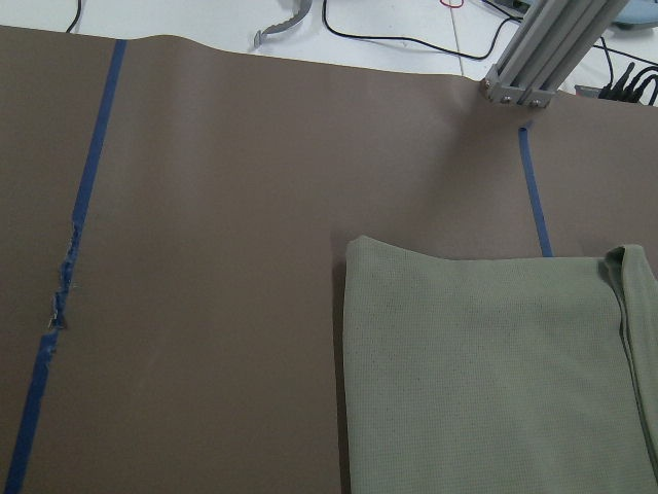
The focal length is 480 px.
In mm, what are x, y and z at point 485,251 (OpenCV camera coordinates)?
(138, 2, 421)

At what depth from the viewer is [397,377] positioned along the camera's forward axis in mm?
358

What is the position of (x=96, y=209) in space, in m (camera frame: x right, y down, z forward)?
(-0.184, -0.032, 0.376)

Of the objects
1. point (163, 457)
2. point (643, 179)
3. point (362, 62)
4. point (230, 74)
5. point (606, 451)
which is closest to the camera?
point (163, 457)

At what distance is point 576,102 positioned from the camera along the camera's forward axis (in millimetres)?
523

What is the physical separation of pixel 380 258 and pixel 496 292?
0.335ft

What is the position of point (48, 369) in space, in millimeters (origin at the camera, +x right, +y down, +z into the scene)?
(-189, 81, 322)

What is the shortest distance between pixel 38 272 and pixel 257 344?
16.8cm

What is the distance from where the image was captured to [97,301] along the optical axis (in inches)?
13.63

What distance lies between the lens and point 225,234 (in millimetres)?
386

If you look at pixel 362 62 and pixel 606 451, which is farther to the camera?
pixel 362 62

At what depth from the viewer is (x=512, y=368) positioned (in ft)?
1.237

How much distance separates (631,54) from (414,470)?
0.738 m

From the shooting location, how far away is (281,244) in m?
0.390

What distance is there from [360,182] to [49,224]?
25.3 centimetres

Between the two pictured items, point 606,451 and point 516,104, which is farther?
point 516,104

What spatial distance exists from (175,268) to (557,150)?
388mm

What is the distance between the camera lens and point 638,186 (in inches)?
19.12

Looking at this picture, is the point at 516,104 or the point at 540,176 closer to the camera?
the point at 540,176

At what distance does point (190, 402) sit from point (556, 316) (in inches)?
11.86

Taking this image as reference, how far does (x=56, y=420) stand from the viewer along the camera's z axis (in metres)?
0.310

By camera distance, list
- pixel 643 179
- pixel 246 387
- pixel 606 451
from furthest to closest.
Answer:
1. pixel 643 179
2. pixel 606 451
3. pixel 246 387

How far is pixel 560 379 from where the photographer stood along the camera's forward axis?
38.0 cm
